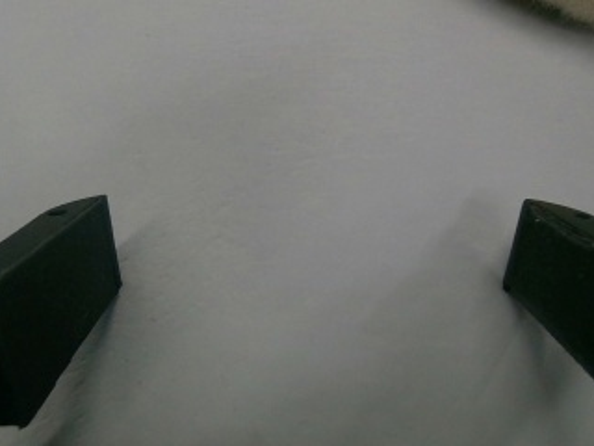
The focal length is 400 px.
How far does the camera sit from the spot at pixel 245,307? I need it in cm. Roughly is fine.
I'd estimate 9 cm.
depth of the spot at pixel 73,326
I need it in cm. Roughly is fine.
Maybe 7 cm.
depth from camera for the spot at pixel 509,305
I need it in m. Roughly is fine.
It's roughly 0.10 m from the lens.
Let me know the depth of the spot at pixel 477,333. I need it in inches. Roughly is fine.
It's roughly 4 in from the lens.
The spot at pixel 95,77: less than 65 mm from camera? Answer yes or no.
no
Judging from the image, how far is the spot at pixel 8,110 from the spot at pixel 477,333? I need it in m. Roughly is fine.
Looks like 0.14 m.
